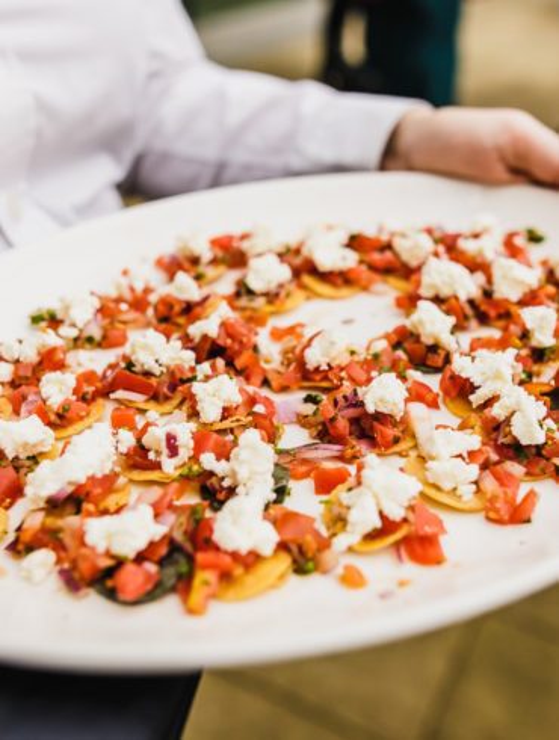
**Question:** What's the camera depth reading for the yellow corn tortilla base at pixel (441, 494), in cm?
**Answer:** 65.8

